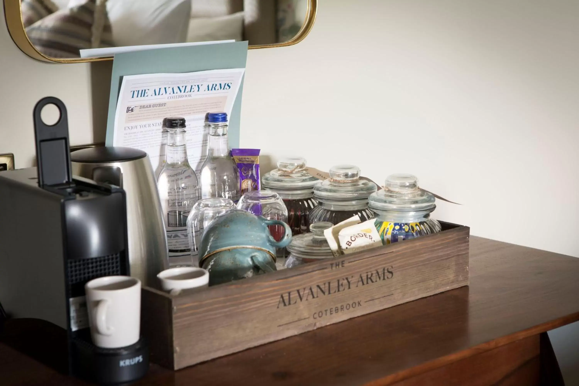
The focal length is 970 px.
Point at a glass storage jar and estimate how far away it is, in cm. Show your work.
Location: (293, 191)
Endpoints: (283, 158), (305, 232)
Span in pixels = √((305 - 283)² + (232 - 158)²) = 77 px
Actual span ≈ 11.1 cm
Depth = focal length × actual span / span in pixels = 970 × 11.1 / 77 = 139.8 cm
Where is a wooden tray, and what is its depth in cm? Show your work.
Location: (301, 298)
Endpoints: (143, 335), (468, 254)
Span in pixels = √((468 - 143)² + (335 - 254)²) = 335 px
Actual span ≈ 39.8 cm
Depth = focal length × actual span / span in pixels = 970 × 39.8 / 335 = 115.2 cm
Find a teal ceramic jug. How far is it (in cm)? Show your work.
Location: (239, 246)
Endpoints: (199, 260), (290, 229)
Span in pixels = √((290 - 199)² + (260 - 229)²) = 96 px
Actual span ≈ 11.7 cm
Depth = focal length × actual span / span in pixels = 970 × 11.7 / 96 = 118.2 cm
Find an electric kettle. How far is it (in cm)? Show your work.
Location: (138, 203)
Endpoints: (105, 146), (162, 270)
Span in pixels = √((162 - 105)² + (270 - 146)²) = 136 px
Actual span ≈ 16.7 cm
Depth = focal length × actual span / span in pixels = 970 × 16.7 / 136 = 119.1 cm
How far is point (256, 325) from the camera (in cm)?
113.4
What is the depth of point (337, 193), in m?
1.35
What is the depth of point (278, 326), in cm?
115.4
